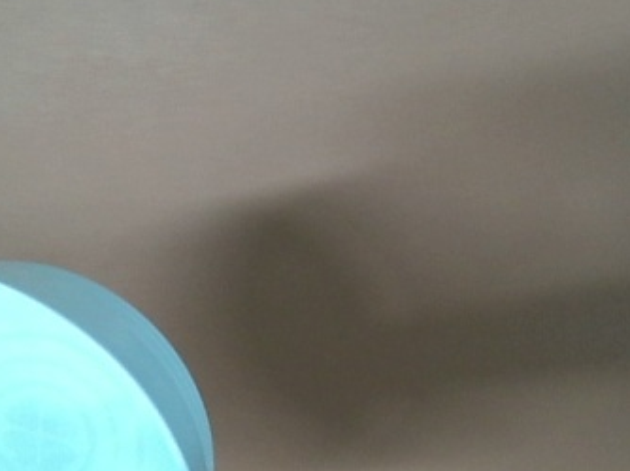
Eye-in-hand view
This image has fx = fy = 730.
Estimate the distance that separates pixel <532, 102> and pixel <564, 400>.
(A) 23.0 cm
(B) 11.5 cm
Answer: B
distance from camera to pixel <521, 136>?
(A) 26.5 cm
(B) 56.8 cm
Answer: A
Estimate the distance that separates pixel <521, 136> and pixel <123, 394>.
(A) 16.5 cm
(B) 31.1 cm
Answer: A
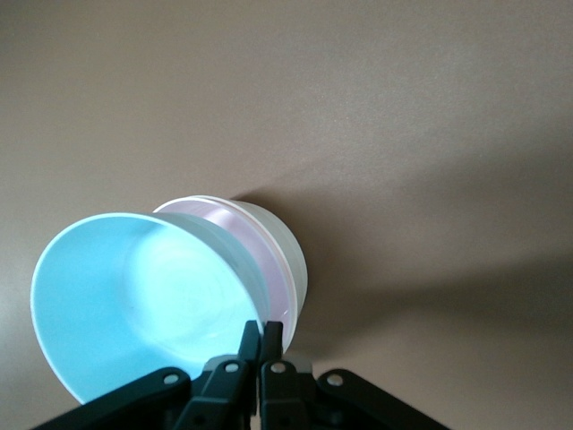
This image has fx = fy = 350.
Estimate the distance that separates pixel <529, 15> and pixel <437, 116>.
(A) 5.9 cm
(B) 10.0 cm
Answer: A
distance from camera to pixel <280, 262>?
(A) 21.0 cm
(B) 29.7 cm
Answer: A
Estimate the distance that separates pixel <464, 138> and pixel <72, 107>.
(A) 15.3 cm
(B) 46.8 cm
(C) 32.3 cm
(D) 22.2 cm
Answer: C
